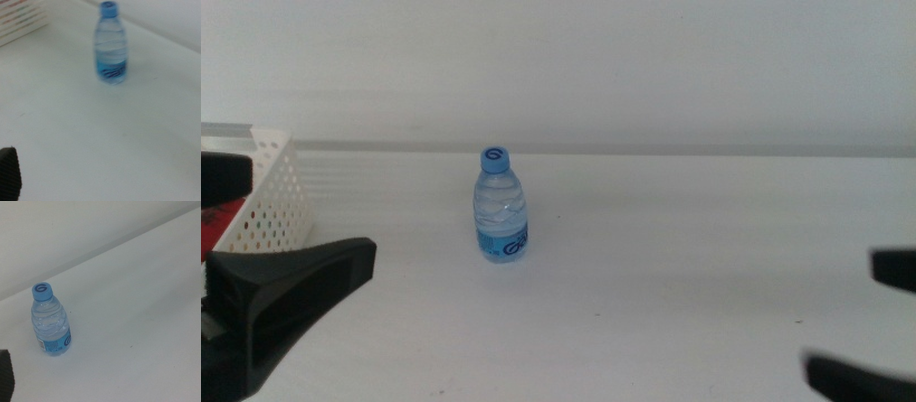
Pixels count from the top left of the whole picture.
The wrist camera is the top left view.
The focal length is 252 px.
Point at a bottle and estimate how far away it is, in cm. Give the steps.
Pixel: (111, 47)
Endpoints: (94, 44), (127, 41)
Span in the image = √((127 - 94)² + (44 - 41)²) = 33 px
Actual span ≈ 6.1 cm
Depth = focal length × actual span / span in the image = 252 × 6.1 / 33 = 46.6 cm
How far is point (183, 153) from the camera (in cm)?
41.3
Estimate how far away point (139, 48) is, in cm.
60.6
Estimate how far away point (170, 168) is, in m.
0.396
